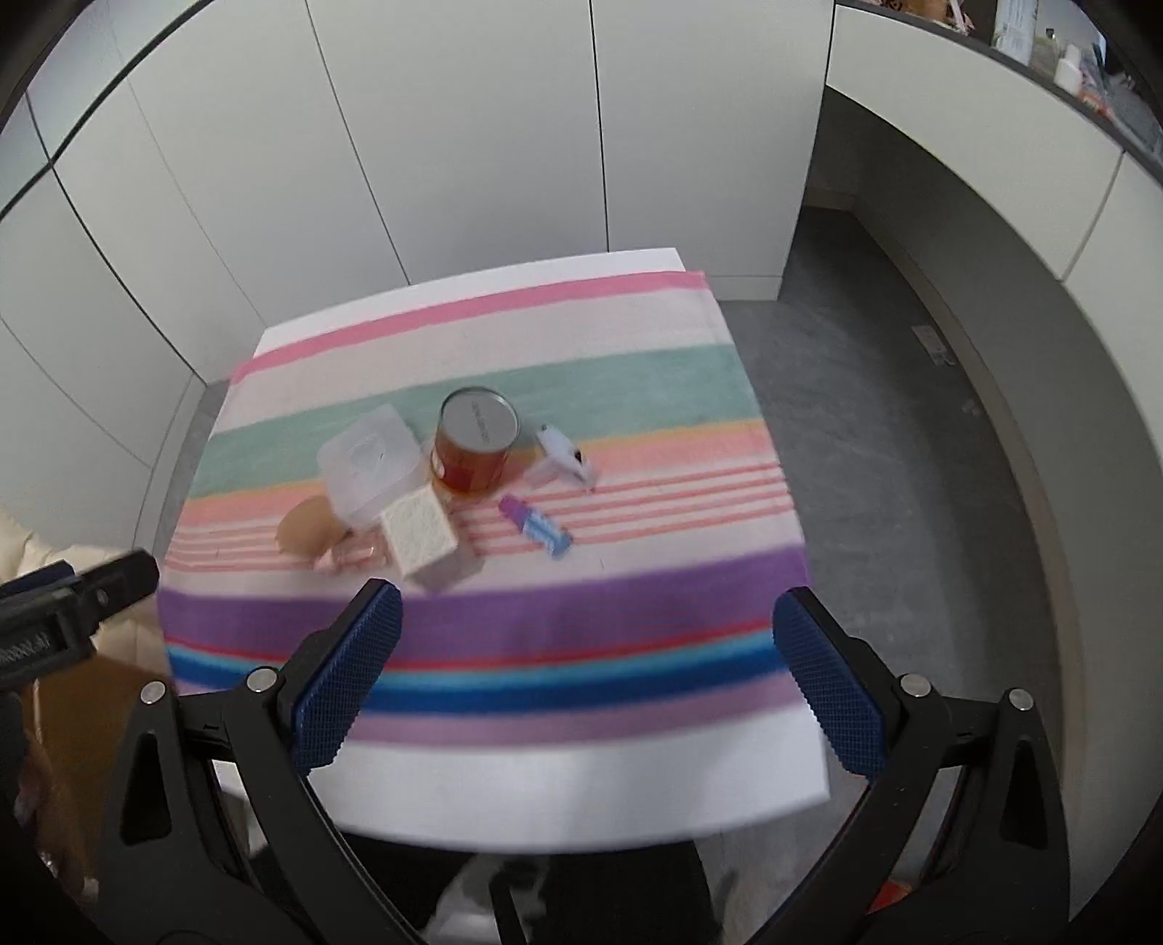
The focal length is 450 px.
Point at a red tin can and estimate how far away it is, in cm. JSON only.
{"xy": [478, 428], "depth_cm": 28.4}
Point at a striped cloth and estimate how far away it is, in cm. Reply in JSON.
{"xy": [640, 634], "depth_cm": 27.5}
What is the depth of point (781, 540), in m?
0.297
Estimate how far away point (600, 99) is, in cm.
60.6
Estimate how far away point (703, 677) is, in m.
0.257
